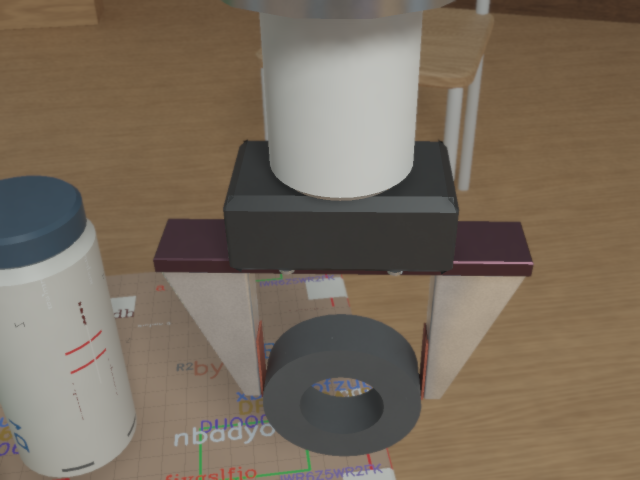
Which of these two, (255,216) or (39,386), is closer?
(255,216)

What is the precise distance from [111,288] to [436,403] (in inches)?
35.68

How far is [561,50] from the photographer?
2.778 m

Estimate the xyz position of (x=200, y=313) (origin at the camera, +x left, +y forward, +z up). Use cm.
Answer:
(4.2, 25.6, -2.6)

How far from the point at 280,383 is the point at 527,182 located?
1.778 meters

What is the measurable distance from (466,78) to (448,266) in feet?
3.959

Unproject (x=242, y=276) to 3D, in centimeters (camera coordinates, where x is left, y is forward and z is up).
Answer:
(2.6, 24.5, -1.2)

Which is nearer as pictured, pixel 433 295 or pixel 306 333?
pixel 433 295

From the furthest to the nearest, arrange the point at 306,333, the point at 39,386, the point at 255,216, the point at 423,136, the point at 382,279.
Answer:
the point at 423,136, the point at 382,279, the point at 39,386, the point at 306,333, the point at 255,216

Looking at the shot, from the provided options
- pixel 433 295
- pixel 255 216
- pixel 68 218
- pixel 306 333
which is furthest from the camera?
pixel 68 218

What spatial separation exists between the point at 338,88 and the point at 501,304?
0.103 metres

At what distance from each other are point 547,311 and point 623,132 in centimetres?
93.7

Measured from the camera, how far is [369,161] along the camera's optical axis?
201mm

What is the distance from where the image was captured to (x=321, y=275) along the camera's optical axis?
1.667 ft

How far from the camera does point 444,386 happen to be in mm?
274

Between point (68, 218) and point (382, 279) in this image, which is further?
point (382, 279)

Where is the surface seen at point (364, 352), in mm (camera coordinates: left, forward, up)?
(-16, 261, -40)

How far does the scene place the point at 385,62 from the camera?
0.186m

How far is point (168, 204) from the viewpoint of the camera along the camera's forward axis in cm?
188.0

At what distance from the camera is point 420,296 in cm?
154.9

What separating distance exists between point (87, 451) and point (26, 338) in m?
0.077

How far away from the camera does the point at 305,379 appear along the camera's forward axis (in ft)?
0.885

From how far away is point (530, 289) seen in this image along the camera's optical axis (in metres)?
1.563
